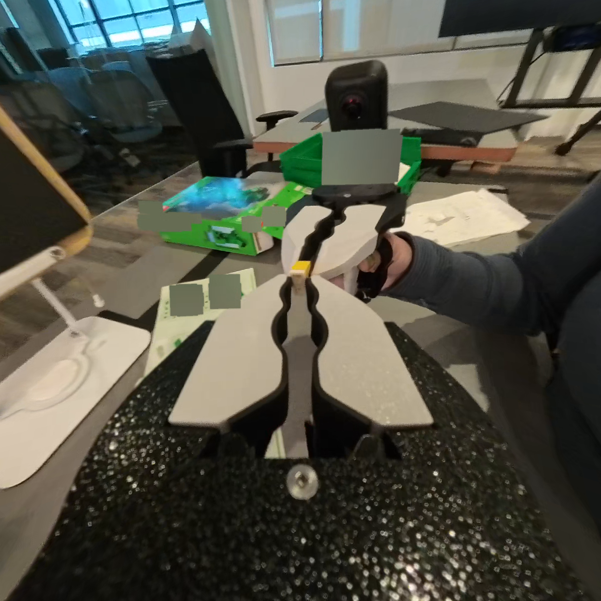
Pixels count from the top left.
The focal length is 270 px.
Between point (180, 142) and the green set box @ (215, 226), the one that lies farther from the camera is point (180, 142).
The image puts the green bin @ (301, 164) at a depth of 0.62 m.
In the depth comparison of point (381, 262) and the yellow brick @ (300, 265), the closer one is the yellow brick @ (300, 265).
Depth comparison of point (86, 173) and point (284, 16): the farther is point (284, 16).
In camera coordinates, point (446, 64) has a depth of 2.95 m.
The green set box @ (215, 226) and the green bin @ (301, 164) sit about 0.26 m from each other.
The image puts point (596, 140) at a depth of 2.67 m.
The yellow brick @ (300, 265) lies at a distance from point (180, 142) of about 4.33 m.
